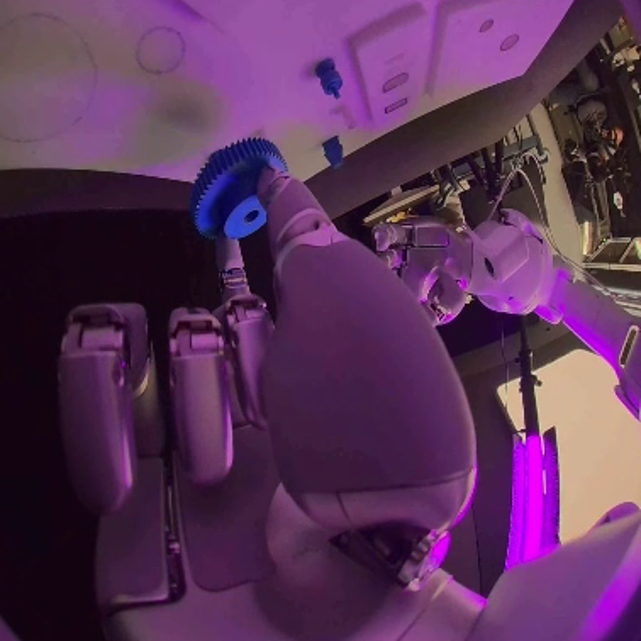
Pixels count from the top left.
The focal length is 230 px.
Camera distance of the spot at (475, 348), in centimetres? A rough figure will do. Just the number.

261

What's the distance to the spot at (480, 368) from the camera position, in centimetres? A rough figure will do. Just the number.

231

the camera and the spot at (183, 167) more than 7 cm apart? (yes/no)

Yes.

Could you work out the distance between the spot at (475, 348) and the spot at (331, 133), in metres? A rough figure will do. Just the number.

3.15

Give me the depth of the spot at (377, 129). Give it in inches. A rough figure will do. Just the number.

9

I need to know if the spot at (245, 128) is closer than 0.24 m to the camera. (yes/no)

Yes.

